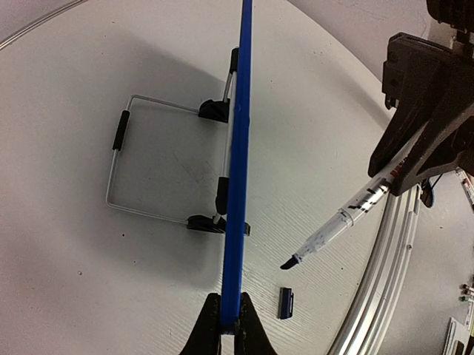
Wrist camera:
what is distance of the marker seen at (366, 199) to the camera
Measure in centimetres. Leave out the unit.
10.1
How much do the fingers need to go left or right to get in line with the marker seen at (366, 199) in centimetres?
right 6.0
